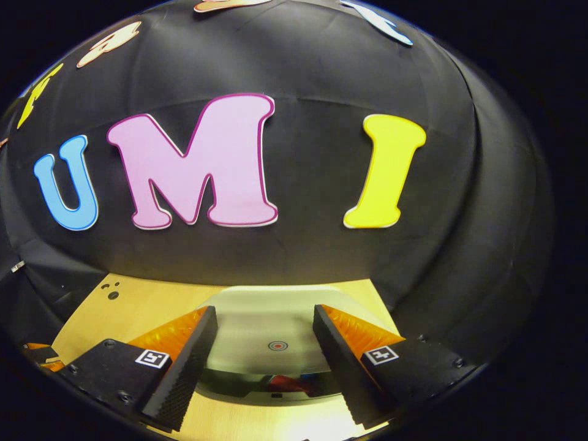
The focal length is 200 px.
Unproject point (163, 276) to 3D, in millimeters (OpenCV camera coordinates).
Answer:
(-432, 216, 531)

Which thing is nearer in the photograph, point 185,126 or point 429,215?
point 185,126

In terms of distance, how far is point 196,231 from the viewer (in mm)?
412

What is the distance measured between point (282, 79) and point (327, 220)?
0.341 metres

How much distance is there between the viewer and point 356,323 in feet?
0.365

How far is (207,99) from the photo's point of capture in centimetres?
25.7

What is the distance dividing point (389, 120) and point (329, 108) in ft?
0.413

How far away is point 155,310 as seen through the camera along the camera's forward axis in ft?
1.525

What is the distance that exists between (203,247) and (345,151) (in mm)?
407

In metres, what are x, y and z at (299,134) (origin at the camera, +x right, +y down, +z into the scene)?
(0.016, -0.173, 0.320)

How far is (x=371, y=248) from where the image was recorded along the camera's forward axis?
51.7cm

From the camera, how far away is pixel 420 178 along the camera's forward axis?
39.4 cm

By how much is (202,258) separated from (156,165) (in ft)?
0.992

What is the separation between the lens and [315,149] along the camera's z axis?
339mm

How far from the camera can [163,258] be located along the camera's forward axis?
1.532ft

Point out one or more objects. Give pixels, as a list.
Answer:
- pop can [286,384]
- lid [261,318]

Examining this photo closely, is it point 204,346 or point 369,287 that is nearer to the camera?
point 204,346

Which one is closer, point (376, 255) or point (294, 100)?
point (294, 100)
